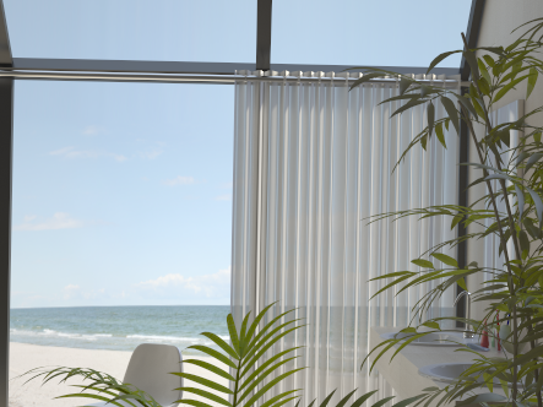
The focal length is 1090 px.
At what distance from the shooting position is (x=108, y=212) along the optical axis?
16008mm

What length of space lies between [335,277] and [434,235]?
0.57 meters

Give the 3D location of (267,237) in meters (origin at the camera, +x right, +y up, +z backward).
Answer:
(-0.02, -0.18, -5.69)

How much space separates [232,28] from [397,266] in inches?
428

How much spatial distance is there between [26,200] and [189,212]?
7.78 feet

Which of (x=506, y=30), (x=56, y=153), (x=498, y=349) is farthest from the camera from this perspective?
(x=56, y=153)

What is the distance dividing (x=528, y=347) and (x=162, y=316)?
1195 cm

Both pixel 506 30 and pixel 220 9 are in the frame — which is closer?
pixel 506 30

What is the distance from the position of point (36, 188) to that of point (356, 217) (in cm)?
1086

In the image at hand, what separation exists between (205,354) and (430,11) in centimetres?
601

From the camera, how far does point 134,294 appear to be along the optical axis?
16019 millimetres

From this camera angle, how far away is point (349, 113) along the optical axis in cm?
575

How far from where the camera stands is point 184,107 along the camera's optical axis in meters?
16.1

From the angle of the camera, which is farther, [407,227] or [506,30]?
[407,227]

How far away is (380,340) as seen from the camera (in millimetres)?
5140

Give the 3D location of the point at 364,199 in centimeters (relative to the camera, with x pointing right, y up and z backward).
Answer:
(49, 2, -574)

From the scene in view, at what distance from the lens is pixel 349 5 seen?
15995mm

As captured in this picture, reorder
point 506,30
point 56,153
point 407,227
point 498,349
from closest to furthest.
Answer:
point 498,349 → point 506,30 → point 407,227 → point 56,153

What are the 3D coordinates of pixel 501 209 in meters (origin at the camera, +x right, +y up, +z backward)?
(1.04, -0.03, -4.91)

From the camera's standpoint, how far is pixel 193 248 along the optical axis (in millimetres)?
16069

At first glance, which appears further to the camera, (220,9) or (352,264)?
(220,9)

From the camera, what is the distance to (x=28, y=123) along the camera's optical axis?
15820 mm

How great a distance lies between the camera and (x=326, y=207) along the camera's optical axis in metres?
5.72
